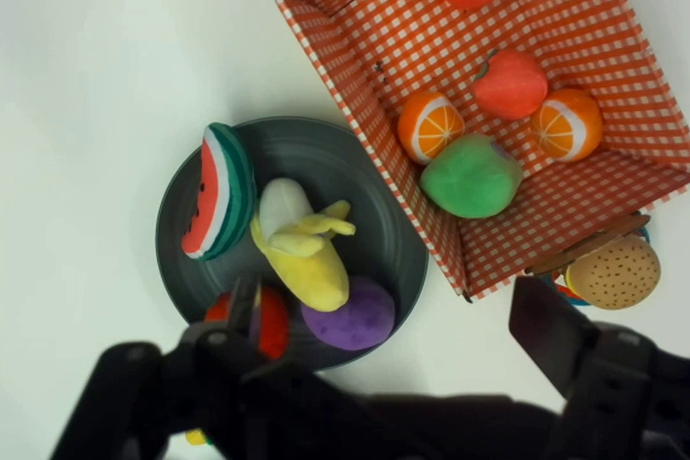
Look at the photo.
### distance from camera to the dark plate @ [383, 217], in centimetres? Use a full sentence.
The depth of the dark plate @ [383, 217] is 43.4 centimetres.

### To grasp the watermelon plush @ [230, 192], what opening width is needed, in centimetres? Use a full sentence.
The width across the watermelon plush @ [230, 192] works out to 4.8 centimetres.

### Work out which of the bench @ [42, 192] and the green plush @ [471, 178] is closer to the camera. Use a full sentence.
Weighing the bench @ [42, 192] against the green plush @ [471, 178] for camera distance, the nearer is the green plush.

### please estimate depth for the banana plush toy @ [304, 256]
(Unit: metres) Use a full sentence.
The distance between the lens and the banana plush toy @ [304, 256] is 0.360 metres.

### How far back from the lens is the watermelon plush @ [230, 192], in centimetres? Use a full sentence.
The distance from the camera to the watermelon plush @ [230, 192] is 37.7 centimetres.

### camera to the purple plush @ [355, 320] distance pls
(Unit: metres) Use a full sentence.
The depth of the purple plush @ [355, 320] is 0.409 metres.

